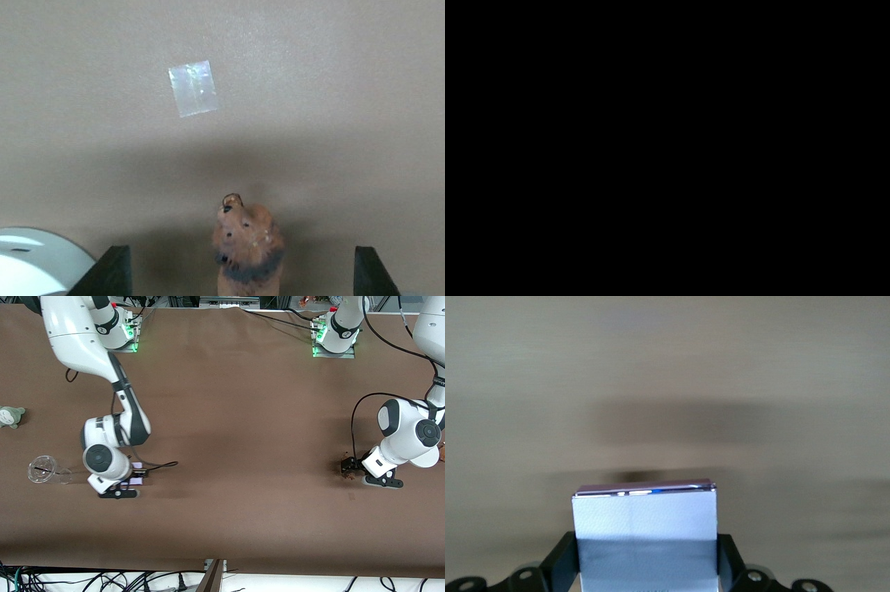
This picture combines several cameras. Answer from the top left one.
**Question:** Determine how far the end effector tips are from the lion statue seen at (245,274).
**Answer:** 0.8 centimeters.

